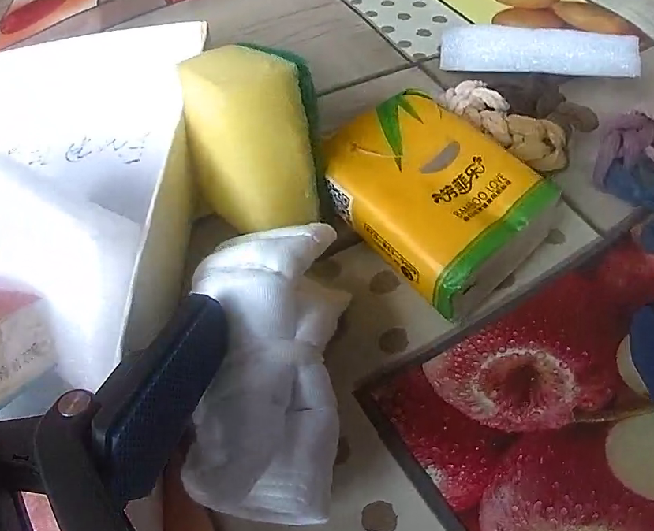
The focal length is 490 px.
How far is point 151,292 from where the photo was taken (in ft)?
0.411

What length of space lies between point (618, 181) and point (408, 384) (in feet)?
0.358

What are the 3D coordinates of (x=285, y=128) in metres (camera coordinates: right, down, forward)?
(-0.013, -0.039, 0.138)

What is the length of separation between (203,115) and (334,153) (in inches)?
1.80

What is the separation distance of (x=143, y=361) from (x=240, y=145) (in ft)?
0.238

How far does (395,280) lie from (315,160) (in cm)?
4.7

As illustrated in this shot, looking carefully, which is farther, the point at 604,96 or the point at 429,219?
the point at 604,96

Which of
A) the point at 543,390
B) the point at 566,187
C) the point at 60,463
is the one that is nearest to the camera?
the point at 60,463

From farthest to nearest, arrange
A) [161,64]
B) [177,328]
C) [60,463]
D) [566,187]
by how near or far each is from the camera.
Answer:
[161,64] > [566,187] > [177,328] > [60,463]

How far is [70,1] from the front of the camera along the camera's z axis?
330 mm

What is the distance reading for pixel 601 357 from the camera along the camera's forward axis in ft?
0.431

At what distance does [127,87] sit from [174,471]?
0.541ft

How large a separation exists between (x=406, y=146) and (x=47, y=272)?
0.119 meters

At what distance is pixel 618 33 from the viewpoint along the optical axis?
0.235 metres

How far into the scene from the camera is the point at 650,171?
152 mm

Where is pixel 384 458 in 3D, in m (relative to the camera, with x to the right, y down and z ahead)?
(0.013, 0.054, 0.126)

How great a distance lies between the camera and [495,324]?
14.5 centimetres

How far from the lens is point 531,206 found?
0.139 m

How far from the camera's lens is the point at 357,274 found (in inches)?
6.37

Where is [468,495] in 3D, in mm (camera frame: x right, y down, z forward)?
(34, 63, 117)

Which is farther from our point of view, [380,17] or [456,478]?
[380,17]

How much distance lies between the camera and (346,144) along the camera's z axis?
16.0 centimetres
